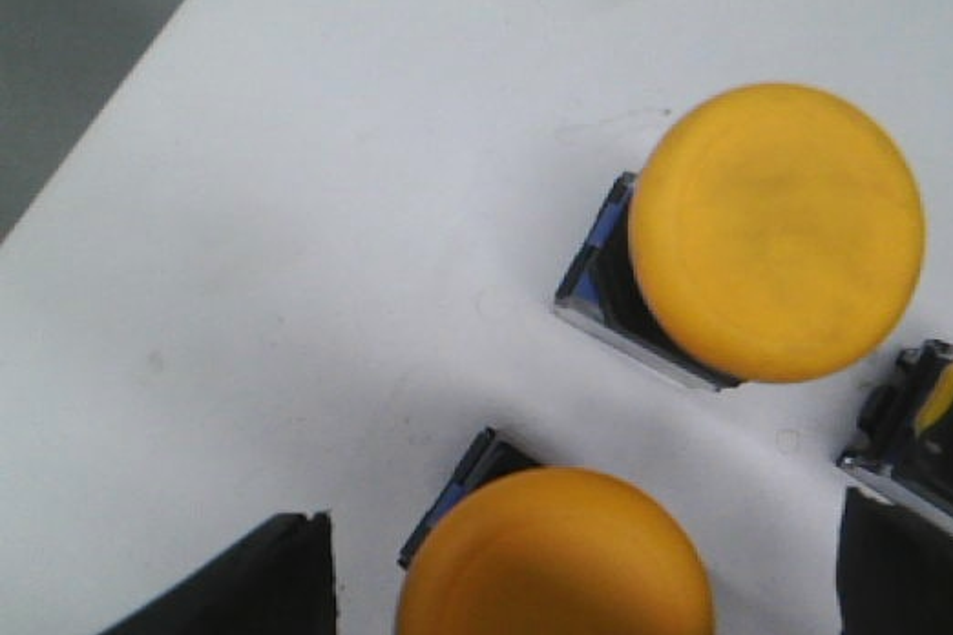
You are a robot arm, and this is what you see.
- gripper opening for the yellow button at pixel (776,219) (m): 0.038
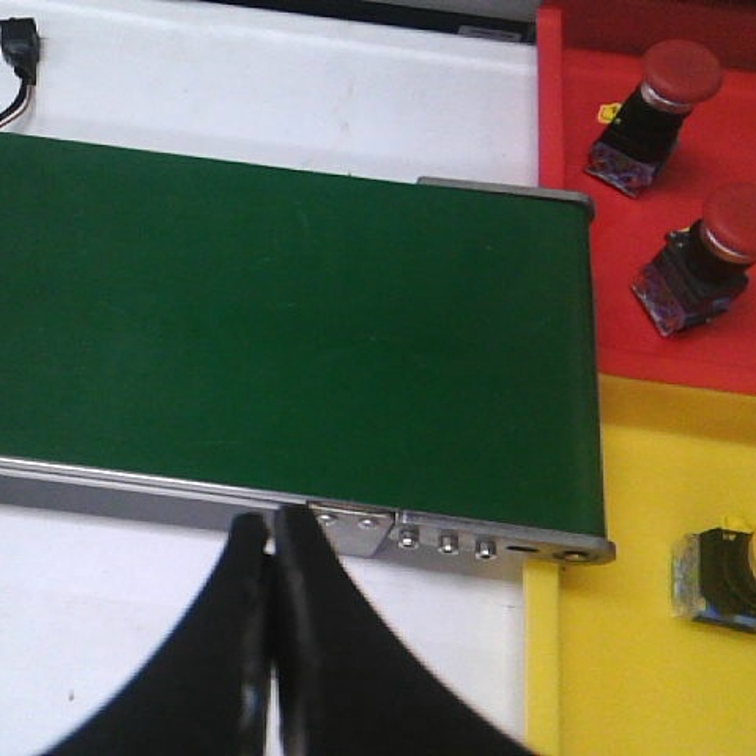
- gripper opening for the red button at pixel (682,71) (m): 0.035
